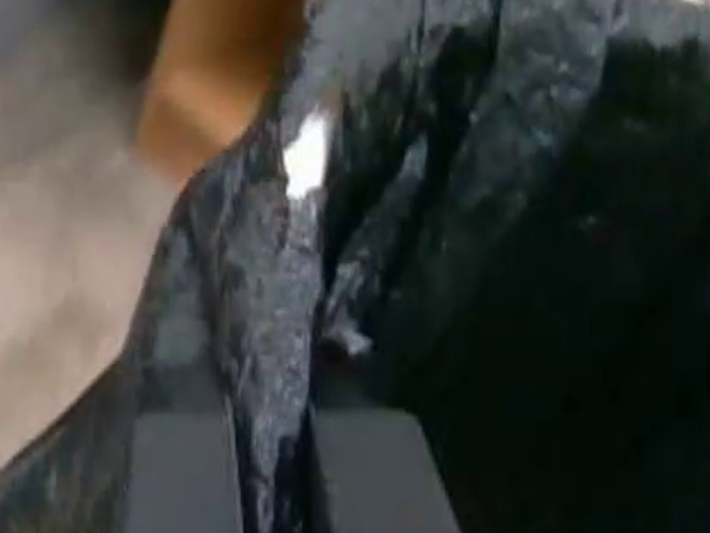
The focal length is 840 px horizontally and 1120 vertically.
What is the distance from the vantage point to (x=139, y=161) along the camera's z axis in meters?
0.843

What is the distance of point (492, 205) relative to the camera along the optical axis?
7.21 inches

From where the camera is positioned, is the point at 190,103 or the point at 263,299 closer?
the point at 263,299

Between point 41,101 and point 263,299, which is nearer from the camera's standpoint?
point 263,299

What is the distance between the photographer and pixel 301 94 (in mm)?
136

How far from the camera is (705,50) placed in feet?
0.645

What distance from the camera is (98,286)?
69.7 cm

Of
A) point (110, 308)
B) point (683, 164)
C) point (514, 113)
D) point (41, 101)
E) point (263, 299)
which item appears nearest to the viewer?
point (263, 299)

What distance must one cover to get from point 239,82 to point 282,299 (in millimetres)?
824

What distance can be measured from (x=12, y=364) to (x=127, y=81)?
1.309 ft

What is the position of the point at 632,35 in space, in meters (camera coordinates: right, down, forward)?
(0.054, -0.034, 0.188)

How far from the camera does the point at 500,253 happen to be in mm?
191

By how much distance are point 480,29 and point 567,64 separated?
0.021 meters

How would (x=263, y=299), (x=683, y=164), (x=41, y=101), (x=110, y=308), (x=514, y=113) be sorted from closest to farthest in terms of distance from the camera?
(x=263, y=299)
(x=514, y=113)
(x=683, y=164)
(x=110, y=308)
(x=41, y=101)

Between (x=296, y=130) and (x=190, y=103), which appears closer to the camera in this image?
(x=296, y=130)

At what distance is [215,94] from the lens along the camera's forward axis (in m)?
0.872

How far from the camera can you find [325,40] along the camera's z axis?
14.8cm

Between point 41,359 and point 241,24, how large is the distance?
0.441 m

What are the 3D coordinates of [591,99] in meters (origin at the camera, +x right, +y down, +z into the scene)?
(0.047, -0.025, 0.187)

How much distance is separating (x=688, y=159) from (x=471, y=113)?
55 millimetres

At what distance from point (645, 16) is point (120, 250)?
61.5 centimetres

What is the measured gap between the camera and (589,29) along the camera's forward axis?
18.2cm

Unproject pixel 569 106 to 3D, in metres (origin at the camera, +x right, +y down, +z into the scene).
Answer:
(0.042, -0.024, 0.184)
